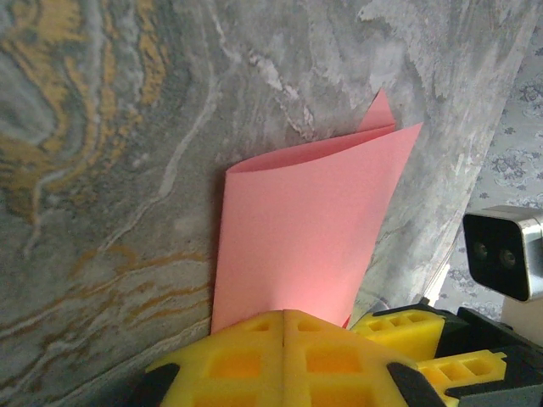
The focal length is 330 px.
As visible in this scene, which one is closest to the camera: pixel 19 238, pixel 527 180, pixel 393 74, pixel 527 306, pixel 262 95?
pixel 19 238

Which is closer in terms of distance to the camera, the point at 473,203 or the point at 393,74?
the point at 393,74

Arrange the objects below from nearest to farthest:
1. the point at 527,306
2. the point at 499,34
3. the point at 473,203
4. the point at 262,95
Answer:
the point at 262,95, the point at 527,306, the point at 499,34, the point at 473,203

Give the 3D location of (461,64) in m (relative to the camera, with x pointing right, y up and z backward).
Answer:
(0.100, 0.075, -0.177)

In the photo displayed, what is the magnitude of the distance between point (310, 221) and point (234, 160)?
0.040 metres

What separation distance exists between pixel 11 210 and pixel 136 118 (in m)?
0.018

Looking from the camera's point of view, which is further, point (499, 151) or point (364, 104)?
point (499, 151)

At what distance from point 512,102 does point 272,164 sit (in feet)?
1.972

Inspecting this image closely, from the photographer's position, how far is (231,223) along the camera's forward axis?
2.62 inches

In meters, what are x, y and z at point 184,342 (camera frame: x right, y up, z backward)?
(-0.019, -0.029, -0.069)

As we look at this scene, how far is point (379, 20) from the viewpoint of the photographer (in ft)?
0.289

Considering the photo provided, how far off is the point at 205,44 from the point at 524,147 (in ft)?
2.073

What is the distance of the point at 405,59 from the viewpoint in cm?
11.2

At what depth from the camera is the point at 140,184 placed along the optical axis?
1.90 inches

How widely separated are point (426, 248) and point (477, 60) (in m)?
0.176

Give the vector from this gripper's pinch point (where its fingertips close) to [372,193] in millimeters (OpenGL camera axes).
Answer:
(37, 39, -38)

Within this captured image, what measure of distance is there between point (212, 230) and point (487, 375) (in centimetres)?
13.5

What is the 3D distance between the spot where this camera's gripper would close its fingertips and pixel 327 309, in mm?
49

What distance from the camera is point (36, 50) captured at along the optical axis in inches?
1.31

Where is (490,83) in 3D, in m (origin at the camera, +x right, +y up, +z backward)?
(0.183, 0.103, -0.280)

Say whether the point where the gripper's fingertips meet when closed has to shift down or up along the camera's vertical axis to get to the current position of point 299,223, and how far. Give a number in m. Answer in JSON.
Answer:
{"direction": "up", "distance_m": 0.030}

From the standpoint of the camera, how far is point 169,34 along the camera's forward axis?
0.044m

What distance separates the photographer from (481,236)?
0.585 ft

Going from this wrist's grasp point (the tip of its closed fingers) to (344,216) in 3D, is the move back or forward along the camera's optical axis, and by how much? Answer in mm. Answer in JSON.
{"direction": "forward", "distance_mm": 23}

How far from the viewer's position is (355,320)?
187 millimetres

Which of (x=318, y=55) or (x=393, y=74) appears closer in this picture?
(x=318, y=55)

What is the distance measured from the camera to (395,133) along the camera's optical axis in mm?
130
